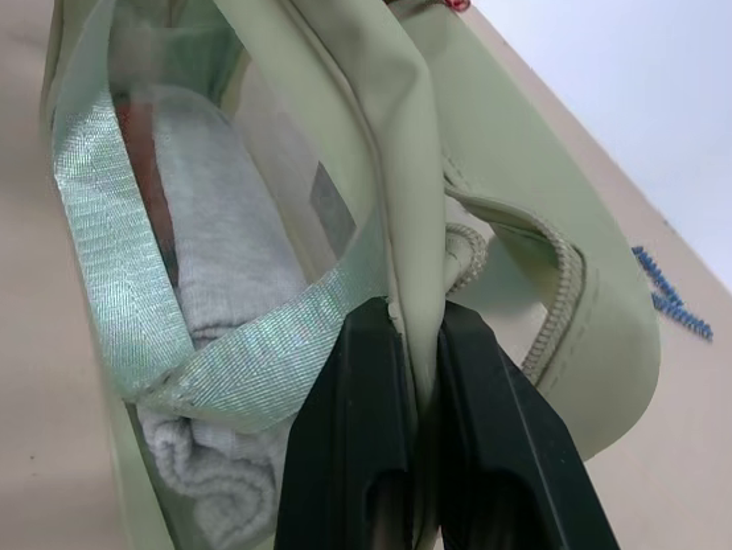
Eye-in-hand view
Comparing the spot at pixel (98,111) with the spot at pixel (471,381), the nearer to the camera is the spot at pixel (471,381).
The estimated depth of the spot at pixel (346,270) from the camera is 111mm.
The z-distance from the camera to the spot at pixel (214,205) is 192mm.
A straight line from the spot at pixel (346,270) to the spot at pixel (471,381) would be 48mm long.
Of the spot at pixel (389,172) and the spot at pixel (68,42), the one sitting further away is the spot at pixel (68,42).
